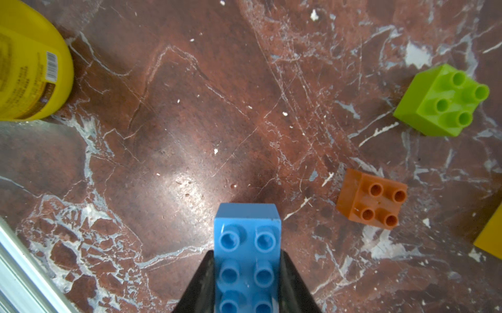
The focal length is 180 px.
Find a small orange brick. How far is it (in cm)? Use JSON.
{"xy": [372, 199], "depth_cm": 11.9}
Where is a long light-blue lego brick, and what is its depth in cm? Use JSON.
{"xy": [247, 252], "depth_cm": 8.2}
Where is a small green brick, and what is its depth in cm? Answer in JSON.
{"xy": [441, 102], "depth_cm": 10.9}
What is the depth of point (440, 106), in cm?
11.0
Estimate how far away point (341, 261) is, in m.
0.145
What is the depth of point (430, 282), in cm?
14.6
